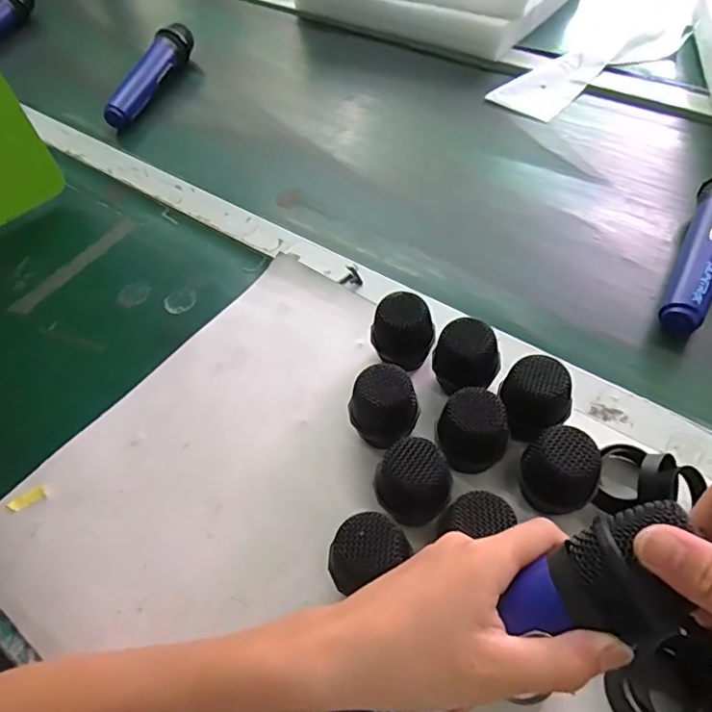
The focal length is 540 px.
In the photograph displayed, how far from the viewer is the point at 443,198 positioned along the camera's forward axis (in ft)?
1.908

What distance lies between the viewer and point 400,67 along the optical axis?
791 millimetres

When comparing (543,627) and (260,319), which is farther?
(260,319)

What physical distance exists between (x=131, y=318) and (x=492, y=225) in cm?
36.3

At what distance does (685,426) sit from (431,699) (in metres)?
0.283

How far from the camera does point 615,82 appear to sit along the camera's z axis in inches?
26.92

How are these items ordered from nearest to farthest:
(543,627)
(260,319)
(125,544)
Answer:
(543,627) → (125,544) → (260,319)

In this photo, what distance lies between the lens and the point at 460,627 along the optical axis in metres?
0.232

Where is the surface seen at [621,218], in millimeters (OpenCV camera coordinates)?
(266, -138, 545)

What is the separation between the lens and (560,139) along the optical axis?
0.627 metres

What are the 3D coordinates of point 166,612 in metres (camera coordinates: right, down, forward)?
(-0.120, 0.163, 0.345)

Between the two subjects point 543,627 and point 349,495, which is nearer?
point 543,627

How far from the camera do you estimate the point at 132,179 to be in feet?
2.014

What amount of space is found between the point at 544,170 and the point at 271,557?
1.614 ft

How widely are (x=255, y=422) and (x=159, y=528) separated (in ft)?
0.326

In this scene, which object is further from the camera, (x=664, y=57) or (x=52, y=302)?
(x=664, y=57)

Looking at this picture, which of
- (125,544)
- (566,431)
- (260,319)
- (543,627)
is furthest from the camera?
(260,319)

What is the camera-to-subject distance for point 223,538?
370mm

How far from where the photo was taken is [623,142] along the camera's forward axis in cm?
61.2

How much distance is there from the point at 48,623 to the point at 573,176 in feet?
2.028

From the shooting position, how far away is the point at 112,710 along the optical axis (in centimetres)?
24.5

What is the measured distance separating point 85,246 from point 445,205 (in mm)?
372

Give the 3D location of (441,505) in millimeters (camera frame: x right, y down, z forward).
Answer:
(54, 94, 342)
